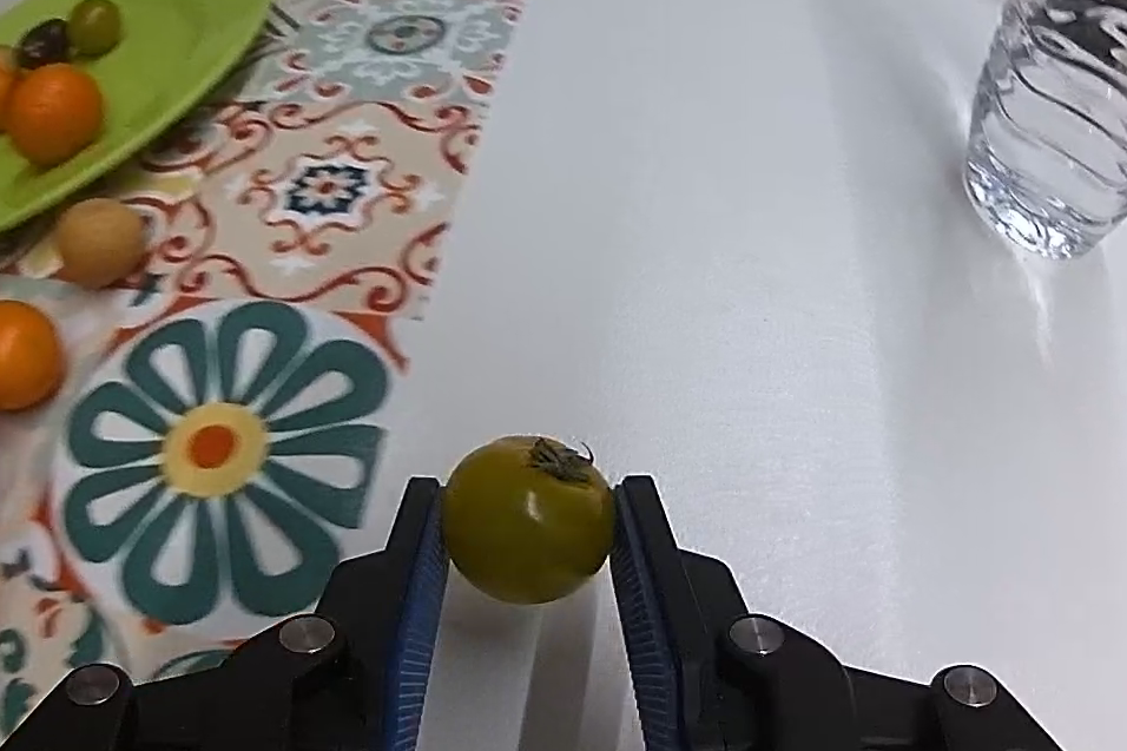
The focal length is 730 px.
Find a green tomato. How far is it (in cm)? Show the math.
Location: (528, 519)
Endpoints: (441, 520), (617, 520)
Size in pixels = 617 - 441 = 176 px
Real size ≈ 2.7 cm
Depth = focal length · real size / size in pixels = 730 · 2.7 / 176 = 11.2 cm
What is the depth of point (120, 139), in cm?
21.9
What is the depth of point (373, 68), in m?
0.261
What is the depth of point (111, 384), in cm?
17.8
